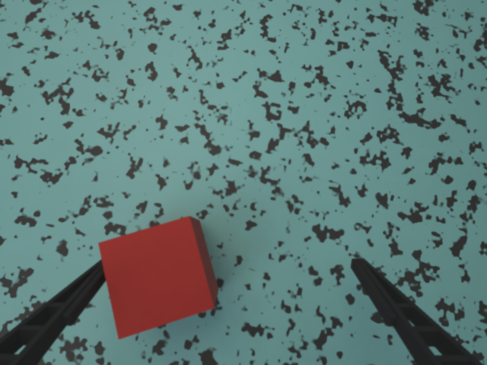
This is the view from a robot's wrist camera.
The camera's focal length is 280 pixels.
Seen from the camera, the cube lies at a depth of 0.095 m.
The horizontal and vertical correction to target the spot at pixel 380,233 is 0.068 m right and 0.001 m up.
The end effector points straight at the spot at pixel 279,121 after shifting 0.022 m right and 0.051 m up.
